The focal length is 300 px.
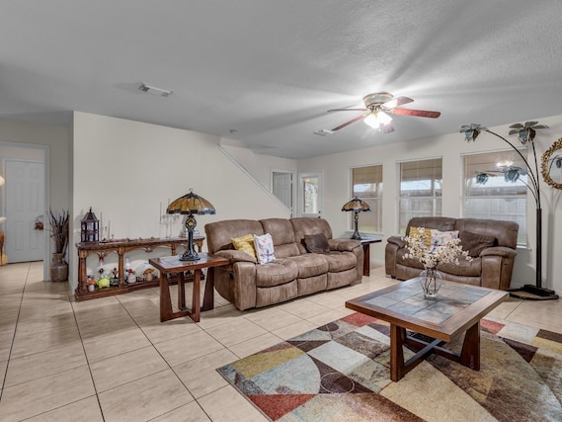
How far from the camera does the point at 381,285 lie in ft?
15.1

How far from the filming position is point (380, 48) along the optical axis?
2363 millimetres

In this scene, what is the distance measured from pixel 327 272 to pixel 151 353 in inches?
93.0

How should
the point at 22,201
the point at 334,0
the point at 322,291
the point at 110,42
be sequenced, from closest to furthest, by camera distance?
the point at 334,0 → the point at 110,42 → the point at 322,291 → the point at 22,201

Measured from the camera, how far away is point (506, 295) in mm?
2490

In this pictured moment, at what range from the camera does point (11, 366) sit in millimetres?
2407

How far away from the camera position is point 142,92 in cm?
343

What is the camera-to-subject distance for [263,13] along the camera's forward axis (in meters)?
2.00

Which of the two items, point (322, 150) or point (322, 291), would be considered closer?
point (322, 291)

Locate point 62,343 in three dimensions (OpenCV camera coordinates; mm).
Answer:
(-1951, 1186, 2779)

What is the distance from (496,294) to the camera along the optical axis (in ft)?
8.29

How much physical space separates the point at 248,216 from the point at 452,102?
3.84 metres

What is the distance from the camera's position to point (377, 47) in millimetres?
2351

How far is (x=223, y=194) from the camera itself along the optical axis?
5541mm

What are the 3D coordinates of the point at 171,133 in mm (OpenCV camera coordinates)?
(-1768, -1248, 4955)

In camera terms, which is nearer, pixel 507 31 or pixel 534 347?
pixel 507 31

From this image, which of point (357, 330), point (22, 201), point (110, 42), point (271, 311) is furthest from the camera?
point (22, 201)

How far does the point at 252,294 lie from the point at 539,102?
409 centimetres

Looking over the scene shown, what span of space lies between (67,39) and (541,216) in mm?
5748

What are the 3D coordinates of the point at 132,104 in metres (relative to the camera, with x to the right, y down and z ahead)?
(-1.84, -1.33, 3.83)

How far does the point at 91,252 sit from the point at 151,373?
244 centimetres

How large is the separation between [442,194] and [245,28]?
4514mm

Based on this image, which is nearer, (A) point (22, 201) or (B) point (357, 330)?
(B) point (357, 330)
